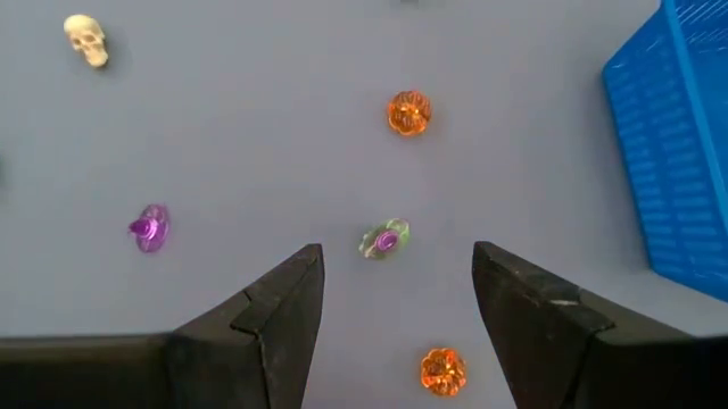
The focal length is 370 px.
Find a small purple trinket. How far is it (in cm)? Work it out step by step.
Position in the image: (150, 226)
Edges: (137, 244), (167, 213)
Apparent span = √((167 − 137)² + (244 − 213)²) = 43 px
Actual span ≈ 2.0 cm
Depth = focal length × actual span ÷ apparent span = 370 × 2.0 ÷ 43 = 17.2 cm
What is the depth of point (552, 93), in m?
0.221
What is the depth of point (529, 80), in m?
0.220
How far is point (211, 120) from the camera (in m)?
0.198
